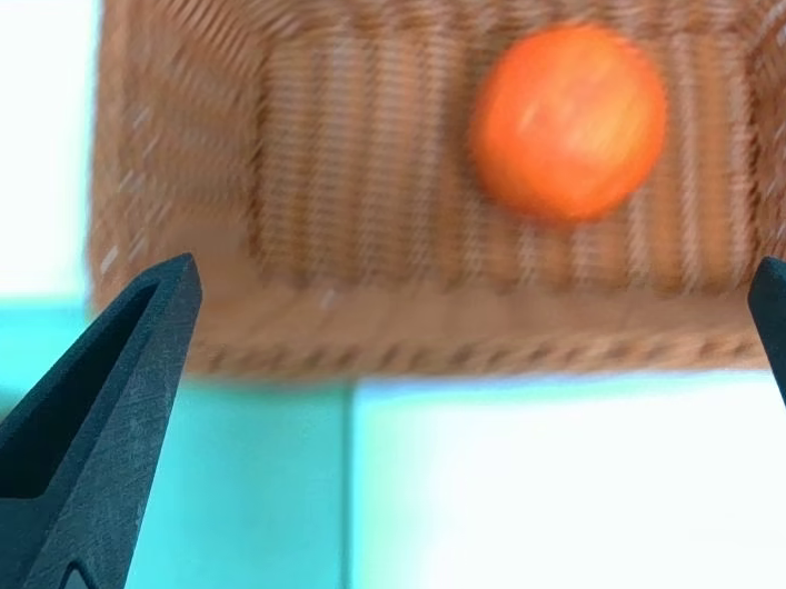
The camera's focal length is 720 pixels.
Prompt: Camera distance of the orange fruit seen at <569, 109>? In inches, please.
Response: Looks like 10.7 inches.

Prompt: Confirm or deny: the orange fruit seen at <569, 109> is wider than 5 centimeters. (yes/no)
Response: yes

